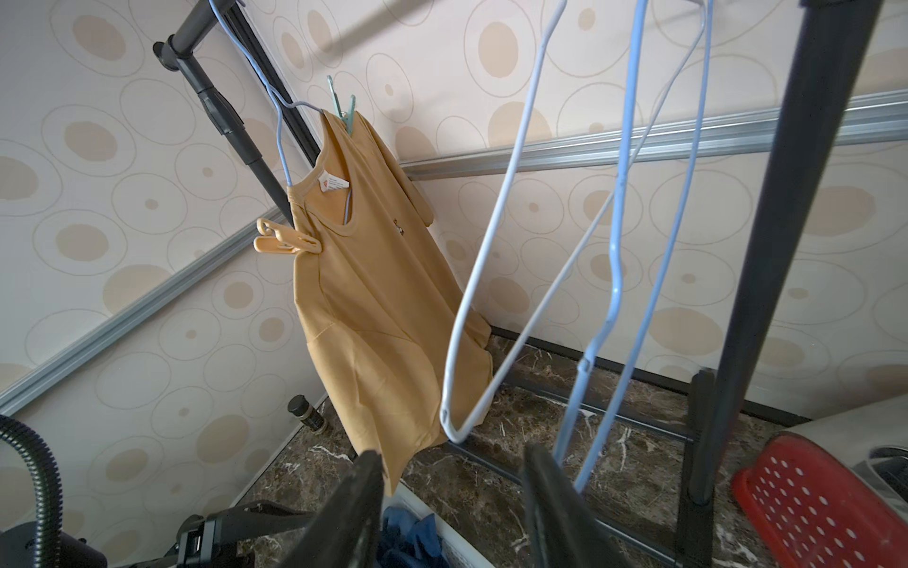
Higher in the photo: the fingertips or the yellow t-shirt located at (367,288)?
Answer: The yellow t-shirt located at (367,288)
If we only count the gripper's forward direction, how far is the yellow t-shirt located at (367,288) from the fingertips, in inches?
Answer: 9.6 in
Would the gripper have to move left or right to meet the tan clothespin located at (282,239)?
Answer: Left
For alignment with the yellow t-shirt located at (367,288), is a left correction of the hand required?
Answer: Yes
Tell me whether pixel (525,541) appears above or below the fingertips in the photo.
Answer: Below
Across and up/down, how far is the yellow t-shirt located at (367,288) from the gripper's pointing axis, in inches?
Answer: Left: 3.8 in, down: 2.9 in
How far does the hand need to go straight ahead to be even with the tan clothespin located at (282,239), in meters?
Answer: 0.188 m
